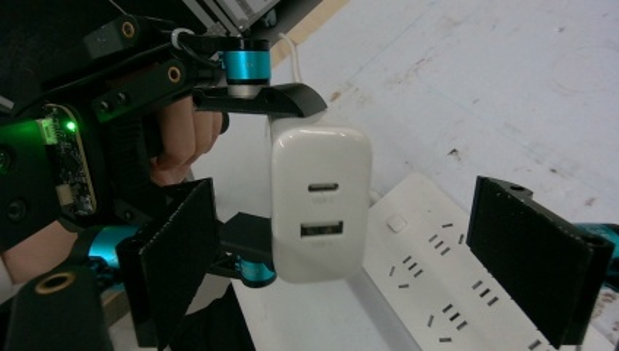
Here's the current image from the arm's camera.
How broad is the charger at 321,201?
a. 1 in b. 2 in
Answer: a. 1 in
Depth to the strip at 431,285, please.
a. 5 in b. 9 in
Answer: b. 9 in
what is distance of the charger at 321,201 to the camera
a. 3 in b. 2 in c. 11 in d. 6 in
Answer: a. 3 in
